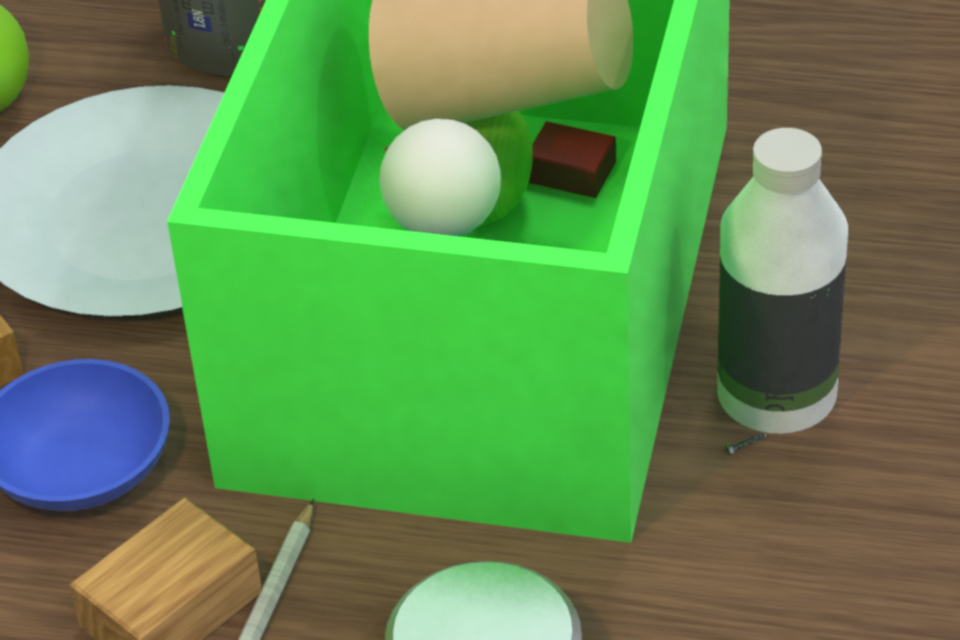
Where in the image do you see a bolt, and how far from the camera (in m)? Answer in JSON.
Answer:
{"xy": [743, 443], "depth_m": 1.220}

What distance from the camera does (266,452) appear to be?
1195mm

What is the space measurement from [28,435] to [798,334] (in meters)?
0.373

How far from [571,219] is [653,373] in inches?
6.64

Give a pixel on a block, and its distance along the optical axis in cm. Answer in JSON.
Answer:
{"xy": [572, 159], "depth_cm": 134.5}

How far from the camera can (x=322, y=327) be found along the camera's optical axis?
1.128 meters

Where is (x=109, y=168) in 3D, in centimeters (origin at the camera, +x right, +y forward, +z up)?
(-20.0, 138.7, 8.2)

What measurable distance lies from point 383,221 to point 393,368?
223 millimetres

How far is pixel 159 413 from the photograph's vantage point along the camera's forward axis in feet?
4.035

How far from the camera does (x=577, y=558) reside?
46.40 inches

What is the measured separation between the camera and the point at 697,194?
1.290 m

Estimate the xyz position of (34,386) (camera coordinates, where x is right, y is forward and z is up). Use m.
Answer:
(-0.216, 1.247, -0.032)

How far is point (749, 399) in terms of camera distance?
3.998ft

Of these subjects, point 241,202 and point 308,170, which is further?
point 308,170

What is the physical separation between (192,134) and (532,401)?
347 millimetres

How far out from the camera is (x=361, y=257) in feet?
3.585

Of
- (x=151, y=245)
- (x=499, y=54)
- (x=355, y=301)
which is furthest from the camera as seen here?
(x=151, y=245)

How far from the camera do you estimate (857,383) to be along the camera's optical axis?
124.9 centimetres
